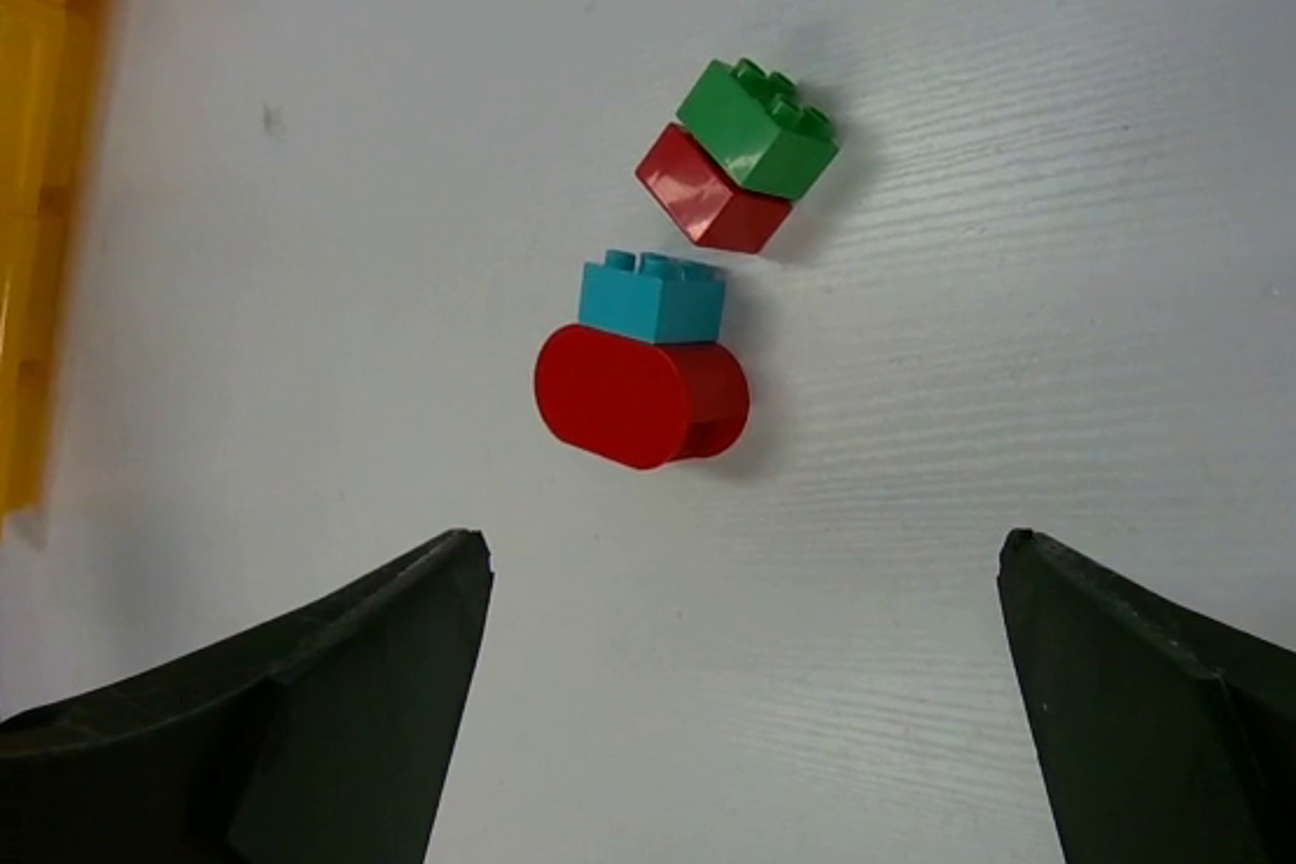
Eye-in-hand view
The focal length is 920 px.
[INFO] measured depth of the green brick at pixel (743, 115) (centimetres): 24.3
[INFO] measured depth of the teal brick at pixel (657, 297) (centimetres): 26.4
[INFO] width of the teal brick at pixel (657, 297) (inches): 1.0
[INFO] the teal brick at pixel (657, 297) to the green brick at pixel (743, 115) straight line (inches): 2.2
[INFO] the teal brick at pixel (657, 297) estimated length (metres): 0.043
